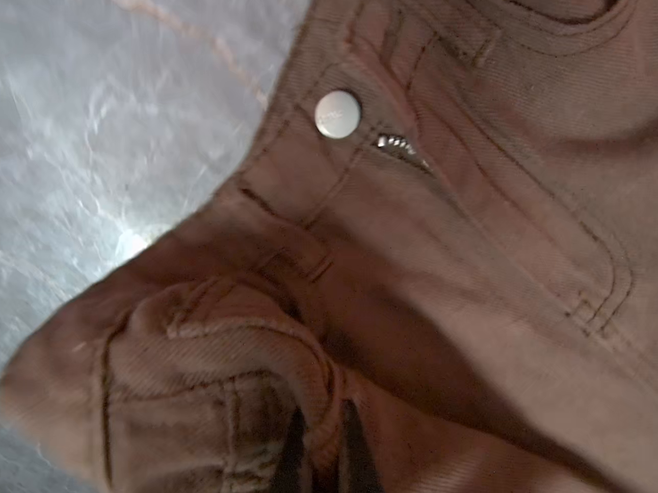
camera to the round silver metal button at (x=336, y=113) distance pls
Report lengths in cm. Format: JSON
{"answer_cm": 13.1}

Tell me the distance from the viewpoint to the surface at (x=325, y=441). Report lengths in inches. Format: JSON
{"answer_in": 3.2}

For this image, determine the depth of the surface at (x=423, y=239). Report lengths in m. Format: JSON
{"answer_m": 0.141}

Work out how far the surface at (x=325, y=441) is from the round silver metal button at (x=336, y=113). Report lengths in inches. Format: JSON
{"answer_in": 4.1}

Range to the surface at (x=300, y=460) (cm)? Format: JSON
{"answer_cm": 7.5}

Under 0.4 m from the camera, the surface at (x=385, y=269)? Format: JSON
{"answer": true}

